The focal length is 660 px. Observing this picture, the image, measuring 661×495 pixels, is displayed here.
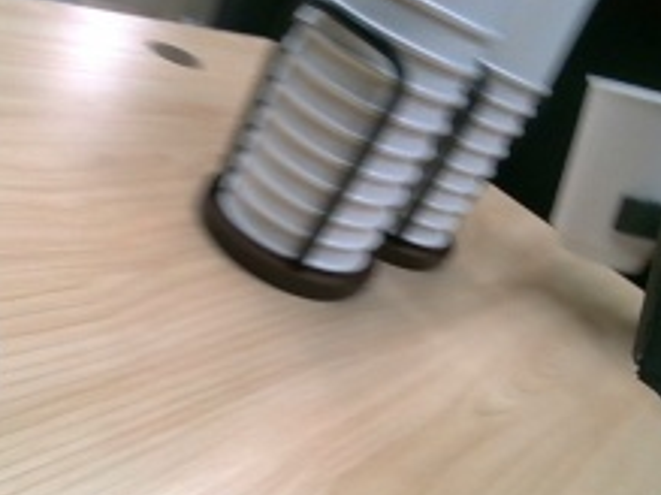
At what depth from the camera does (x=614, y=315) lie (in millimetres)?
515

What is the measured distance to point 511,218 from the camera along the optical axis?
60.6cm

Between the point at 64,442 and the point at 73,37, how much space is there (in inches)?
14.95

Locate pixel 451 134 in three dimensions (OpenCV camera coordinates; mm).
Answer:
(67, -64, 381)

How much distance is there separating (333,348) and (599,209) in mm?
215

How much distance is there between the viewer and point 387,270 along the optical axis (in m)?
0.41

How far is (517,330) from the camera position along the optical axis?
422 millimetres

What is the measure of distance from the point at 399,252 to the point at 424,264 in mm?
21

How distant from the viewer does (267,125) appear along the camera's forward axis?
31.5cm

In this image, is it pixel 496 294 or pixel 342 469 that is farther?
pixel 496 294

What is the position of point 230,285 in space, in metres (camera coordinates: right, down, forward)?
(-0.048, 0.018, 0.309)

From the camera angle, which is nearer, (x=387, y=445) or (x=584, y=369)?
(x=387, y=445)

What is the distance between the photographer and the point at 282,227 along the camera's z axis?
32.0cm

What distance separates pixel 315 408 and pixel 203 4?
5.695ft

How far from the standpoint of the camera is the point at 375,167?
12.12 inches

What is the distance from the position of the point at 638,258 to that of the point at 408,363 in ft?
0.61

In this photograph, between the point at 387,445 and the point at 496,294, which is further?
the point at 496,294

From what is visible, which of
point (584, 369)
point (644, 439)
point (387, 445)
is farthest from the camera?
point (584, 369)

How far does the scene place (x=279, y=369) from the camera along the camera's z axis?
276 millimetres

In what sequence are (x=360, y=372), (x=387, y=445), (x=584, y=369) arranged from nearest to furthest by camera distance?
(x=387, y=445)
(x=360, y=372)
(x=584, y=369)

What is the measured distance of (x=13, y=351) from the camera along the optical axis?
0.21m

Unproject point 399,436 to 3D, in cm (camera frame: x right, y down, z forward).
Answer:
(2.8, 7.8, 28.0)

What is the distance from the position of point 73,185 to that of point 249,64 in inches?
13.84
